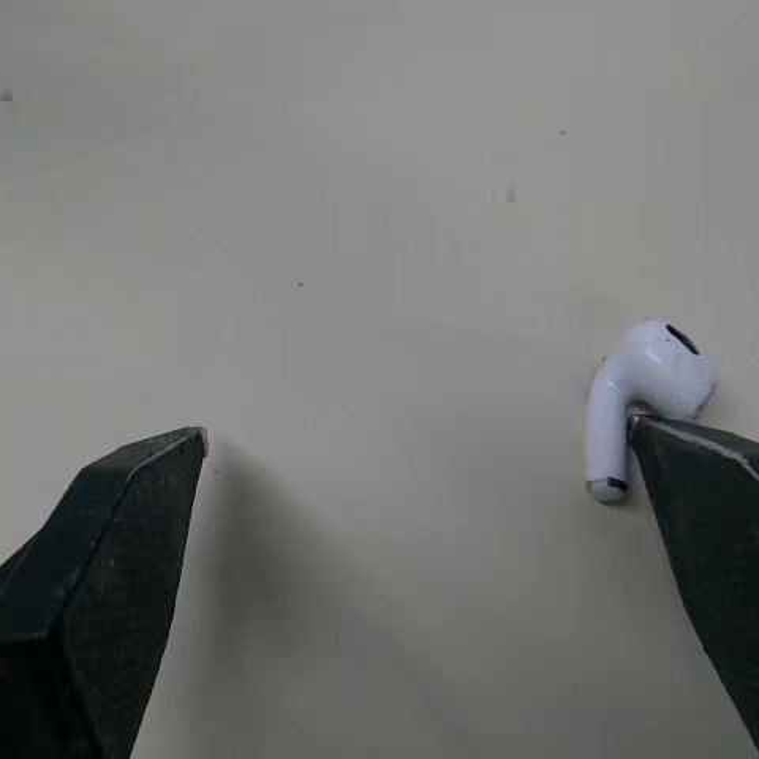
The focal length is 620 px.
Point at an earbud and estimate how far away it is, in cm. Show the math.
Position in the image: (636, 397)
Opposite edges: (585, 456), (691, 343)
Size in the image = sqrt((691 - 585)^2 + (456 - 343)^2) = 155 px
True size: about 2.5 cm
Distance = focal length * true size / size in the image = 620 * 2.5 / 155 = 10.0 cm
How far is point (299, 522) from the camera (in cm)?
10.2
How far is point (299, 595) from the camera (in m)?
0.098
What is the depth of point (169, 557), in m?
0.084
